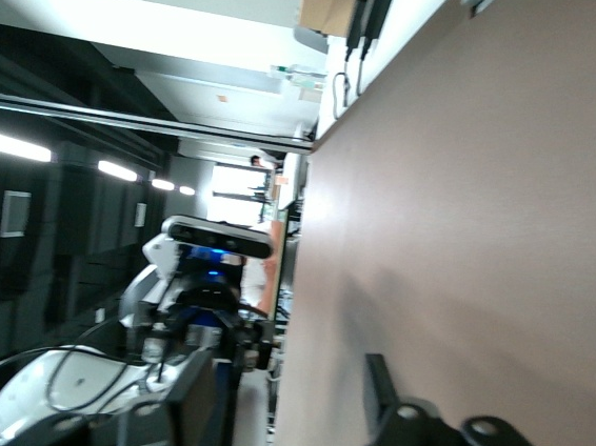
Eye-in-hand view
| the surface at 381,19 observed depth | 66.8 centimetres |
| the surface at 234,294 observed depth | 41.2 centimetres |
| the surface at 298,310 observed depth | 123.4 centimetres |
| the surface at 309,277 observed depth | 111.8 centimetres |
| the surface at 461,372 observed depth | 27.3 centimetres |
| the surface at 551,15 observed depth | 22.8 centimetres |
